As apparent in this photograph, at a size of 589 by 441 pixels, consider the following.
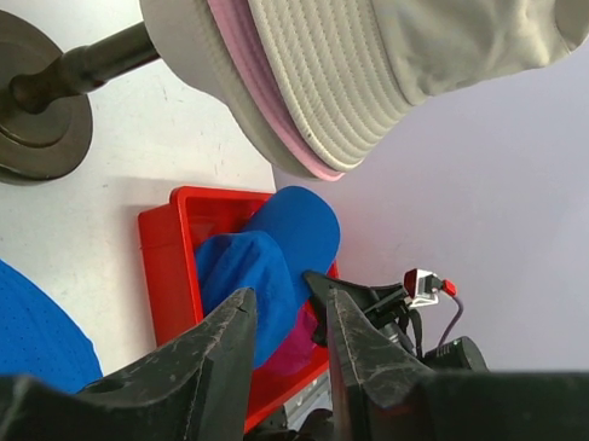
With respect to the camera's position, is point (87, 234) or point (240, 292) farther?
point (87, 234)

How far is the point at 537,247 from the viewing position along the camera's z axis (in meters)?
0.77

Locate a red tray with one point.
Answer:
(169, 272)

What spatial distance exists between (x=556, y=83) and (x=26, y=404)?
0.86 meters

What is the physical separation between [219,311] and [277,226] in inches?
18.95

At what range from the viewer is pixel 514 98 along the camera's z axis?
76.8 centimetres

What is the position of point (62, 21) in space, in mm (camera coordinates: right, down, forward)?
(-247, -212, 519)

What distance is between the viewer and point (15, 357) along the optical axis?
0.18 m

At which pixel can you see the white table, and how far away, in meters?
[111, 212], 0.533 meters

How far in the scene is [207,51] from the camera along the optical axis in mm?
244

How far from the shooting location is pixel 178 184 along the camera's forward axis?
2.120ft

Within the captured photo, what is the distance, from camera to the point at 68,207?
483 millimetres

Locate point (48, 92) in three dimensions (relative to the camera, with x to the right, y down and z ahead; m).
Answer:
(-0.212, -0.110, 0.419)

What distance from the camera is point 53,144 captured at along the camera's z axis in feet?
1.49

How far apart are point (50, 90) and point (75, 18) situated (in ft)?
0.54

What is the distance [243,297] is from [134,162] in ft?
1.60

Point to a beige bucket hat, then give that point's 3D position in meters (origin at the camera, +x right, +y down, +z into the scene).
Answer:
(414, 36), at (0.060, -0.092, 0.241)

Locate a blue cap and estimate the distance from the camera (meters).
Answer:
[275, 254], 0.566 meters

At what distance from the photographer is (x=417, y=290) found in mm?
587

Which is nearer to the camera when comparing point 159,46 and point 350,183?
point 159,46

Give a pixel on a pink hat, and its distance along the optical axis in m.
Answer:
(247, 67), 0.244 m

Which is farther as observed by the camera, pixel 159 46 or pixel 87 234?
pixel 87 234
